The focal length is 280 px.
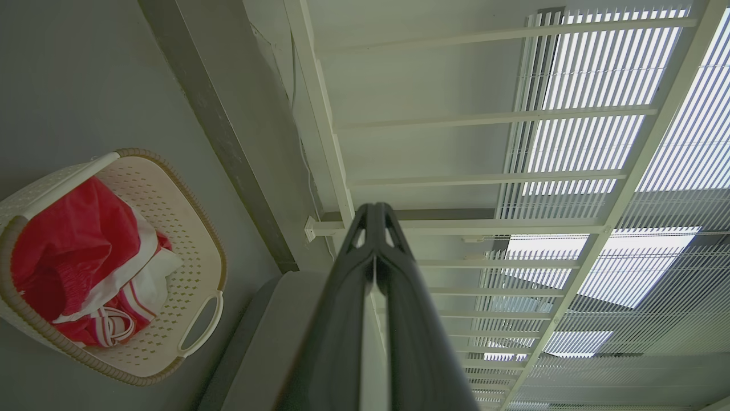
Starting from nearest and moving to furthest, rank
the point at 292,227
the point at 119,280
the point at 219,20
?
the point at 119,280, the point at 219,20, the point at 292,227

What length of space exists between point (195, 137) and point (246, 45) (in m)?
0.27

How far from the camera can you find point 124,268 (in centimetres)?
37.7

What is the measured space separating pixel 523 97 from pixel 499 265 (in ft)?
1.99

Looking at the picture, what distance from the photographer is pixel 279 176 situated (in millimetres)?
824

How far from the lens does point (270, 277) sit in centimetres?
87.7

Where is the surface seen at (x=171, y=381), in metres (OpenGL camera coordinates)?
(-0.364, -0.350, -0.503)

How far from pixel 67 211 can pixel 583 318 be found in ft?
6.37

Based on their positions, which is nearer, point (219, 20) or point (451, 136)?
point (219, 20)

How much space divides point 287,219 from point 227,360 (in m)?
0.40

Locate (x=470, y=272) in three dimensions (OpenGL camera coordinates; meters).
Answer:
(0.457, -0.331, -1.196)

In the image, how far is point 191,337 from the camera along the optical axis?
0.56m

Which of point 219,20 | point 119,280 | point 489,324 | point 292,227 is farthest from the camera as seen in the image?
point 489,324

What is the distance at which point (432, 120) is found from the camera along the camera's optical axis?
69.5 centimetres

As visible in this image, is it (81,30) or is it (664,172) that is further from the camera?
(664,172)

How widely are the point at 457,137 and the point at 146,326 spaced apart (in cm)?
99.4

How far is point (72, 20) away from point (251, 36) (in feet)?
1.31

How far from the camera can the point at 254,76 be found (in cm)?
71.7

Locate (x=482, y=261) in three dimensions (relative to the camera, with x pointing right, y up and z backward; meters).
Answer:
(0.452, -0.249, -1.056)

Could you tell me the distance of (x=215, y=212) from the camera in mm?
653

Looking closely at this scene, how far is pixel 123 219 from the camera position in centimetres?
37.2

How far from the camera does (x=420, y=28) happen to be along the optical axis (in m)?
0.77
